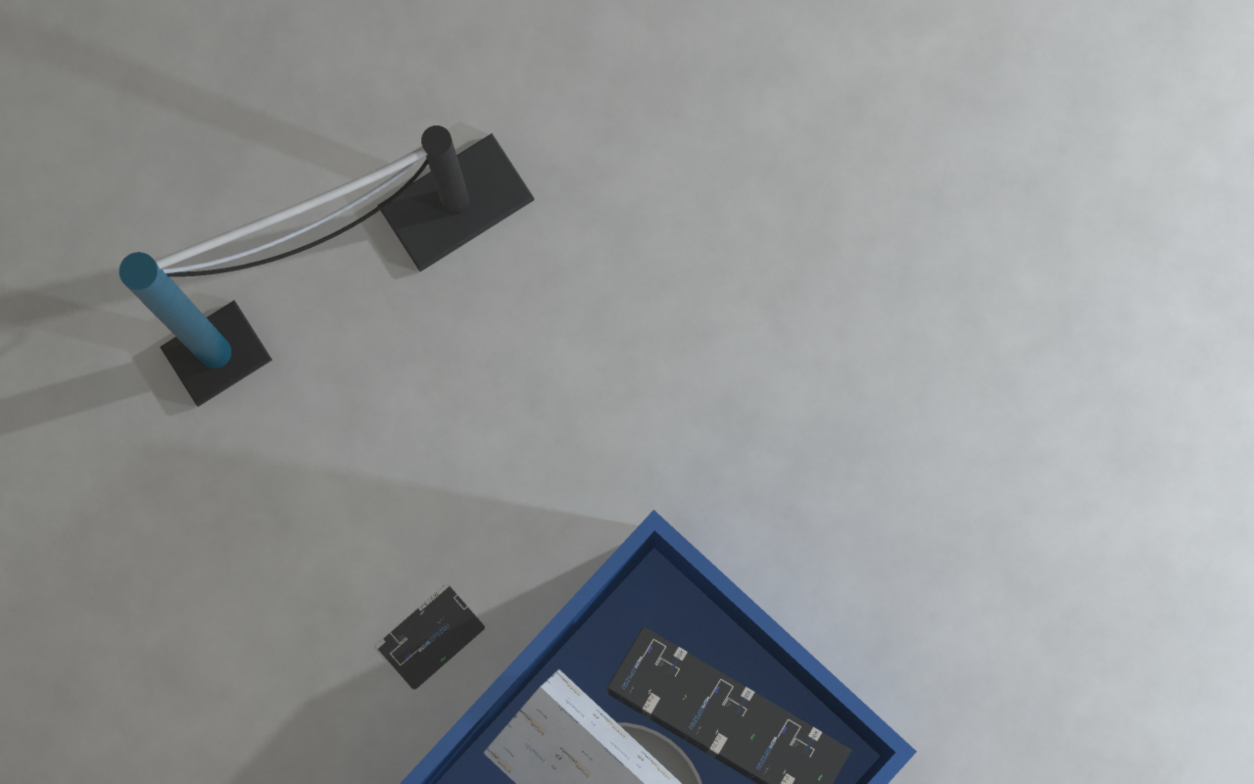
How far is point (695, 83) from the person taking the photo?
2729mm

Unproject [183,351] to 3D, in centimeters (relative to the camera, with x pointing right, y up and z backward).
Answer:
(-40.2, 3.7, -268.3)

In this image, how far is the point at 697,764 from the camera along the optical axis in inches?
103.90

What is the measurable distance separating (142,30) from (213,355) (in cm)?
33.7

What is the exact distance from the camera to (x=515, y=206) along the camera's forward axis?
269.9 cm

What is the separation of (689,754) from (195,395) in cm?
55.1

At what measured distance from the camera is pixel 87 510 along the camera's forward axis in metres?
2.678

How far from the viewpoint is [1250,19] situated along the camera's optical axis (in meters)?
2.734

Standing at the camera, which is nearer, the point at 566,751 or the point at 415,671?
the point at 566,751

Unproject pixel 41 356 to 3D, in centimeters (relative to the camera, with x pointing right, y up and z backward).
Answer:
(-53.5, 3.3, -269.8)

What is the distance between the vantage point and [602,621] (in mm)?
2658

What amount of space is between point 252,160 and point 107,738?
1.780 ft

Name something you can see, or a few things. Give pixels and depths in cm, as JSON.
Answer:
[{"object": "card", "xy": [430, 636], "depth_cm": 265.9}]

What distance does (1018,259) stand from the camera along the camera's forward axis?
2.704 metres

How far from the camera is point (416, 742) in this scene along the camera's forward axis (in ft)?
8.683

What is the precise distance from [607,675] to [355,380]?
35.4cm

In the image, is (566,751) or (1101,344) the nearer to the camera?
(566,751)
